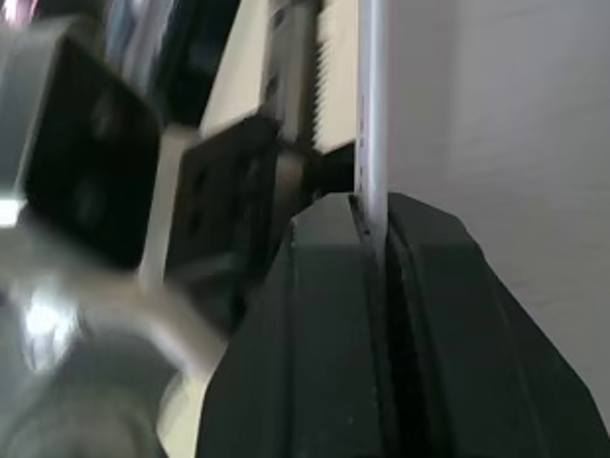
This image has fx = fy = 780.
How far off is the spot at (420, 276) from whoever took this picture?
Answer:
7.3 cm
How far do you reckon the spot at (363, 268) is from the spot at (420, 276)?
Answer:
0.5 cm
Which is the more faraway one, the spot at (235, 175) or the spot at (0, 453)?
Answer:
the spot at (0, 453)
